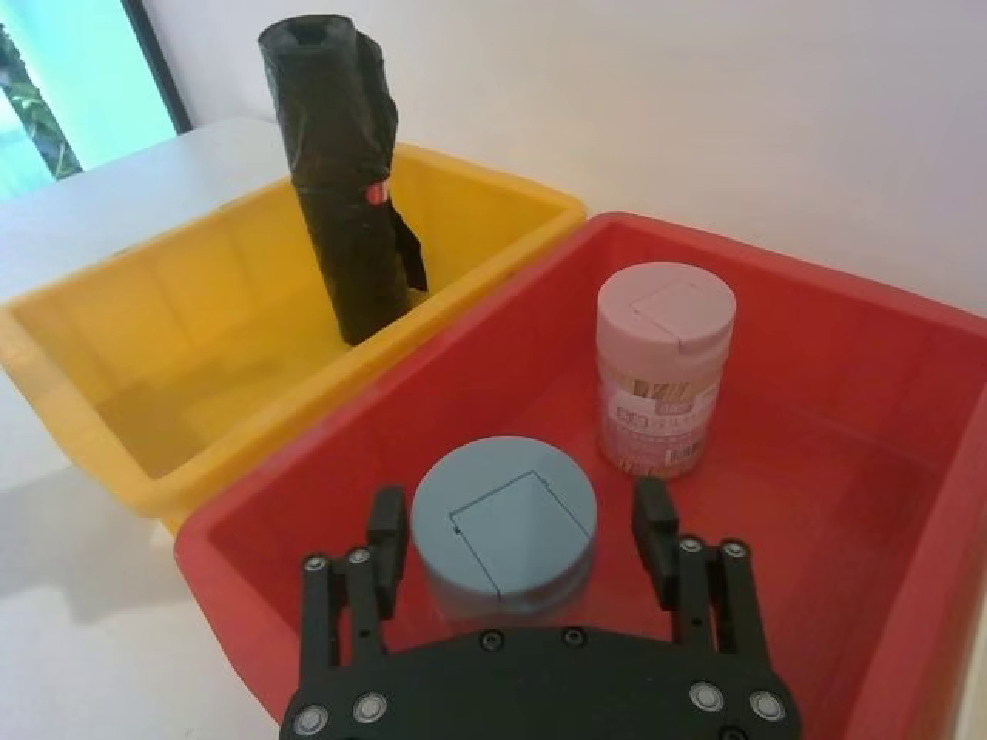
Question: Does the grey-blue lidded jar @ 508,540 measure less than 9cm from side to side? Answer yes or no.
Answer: yes

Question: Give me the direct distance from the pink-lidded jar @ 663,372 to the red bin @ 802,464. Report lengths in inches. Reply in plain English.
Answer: The distance from the pink-lidded jar @ 663,372 to the red bin @ 802,464 is 3.6in.

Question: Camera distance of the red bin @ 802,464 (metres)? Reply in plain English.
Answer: The distance between the lens and the red bin @ 802,464 is 0.257m.

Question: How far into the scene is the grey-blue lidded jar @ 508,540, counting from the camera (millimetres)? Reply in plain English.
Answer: Seen from the camera, the grey-blue lidded jar @ 508,540 lies at a depth of 152mm.

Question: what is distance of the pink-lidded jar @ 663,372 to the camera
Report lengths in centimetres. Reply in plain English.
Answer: In camera coordinates, the pink-lidded jar @ 663,372 has a depth of 21.3cm.

